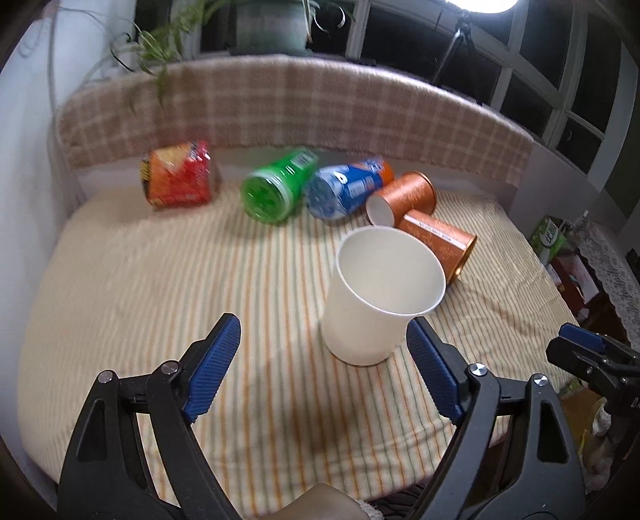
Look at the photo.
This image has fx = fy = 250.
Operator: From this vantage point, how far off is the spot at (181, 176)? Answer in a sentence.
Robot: Its depth is about 266 millimetres.
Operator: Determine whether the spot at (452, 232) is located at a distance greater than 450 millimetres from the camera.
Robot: Nope
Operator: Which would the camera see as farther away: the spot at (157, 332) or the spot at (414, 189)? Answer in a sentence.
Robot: It's the spot at (414, 189).
